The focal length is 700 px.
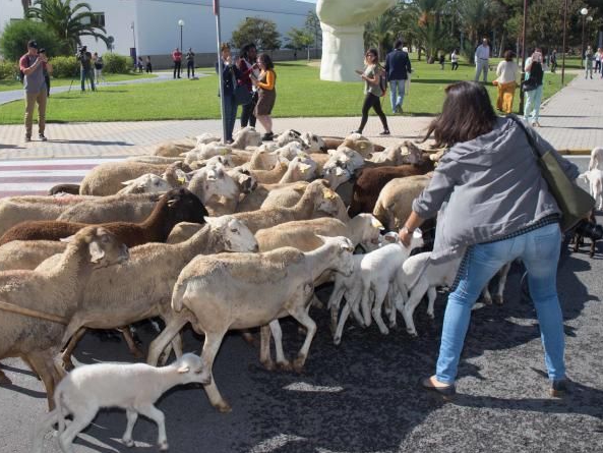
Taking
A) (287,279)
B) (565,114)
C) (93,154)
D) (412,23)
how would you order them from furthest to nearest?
(412,23), (565,114), (93,154), (287,279)

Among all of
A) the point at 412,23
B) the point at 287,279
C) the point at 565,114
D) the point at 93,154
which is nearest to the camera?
the point at 287,279

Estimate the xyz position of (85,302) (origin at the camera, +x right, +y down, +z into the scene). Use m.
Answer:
(-1.52, 0.54, 4.88)

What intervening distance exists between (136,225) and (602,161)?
715 cm

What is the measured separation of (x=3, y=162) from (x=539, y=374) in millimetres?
11984

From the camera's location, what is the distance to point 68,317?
15.4 feet

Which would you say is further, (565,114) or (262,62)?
(565,114)

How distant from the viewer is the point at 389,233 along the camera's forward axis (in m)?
6.97

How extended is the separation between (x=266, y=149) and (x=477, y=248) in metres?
6.01

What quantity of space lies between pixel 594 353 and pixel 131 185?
4.80m

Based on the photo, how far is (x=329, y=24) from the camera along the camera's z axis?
38.6 meters

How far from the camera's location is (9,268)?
5235 mm

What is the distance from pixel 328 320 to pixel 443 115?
2509mm

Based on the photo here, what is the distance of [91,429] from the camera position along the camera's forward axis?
459 centimetres

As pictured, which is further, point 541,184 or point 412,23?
point 412,23

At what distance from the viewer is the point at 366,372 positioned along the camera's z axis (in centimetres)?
540

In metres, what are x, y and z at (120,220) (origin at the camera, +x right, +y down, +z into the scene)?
(-1.81, -0.06, 6.90)

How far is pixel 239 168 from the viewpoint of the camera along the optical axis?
8612 mm

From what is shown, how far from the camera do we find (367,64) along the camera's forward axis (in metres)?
17.7

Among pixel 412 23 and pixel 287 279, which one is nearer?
pixel 287 279

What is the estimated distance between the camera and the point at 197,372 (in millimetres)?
4423

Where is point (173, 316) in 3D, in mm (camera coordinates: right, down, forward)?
(-940, 653, 5113)

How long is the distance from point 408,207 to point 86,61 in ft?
107
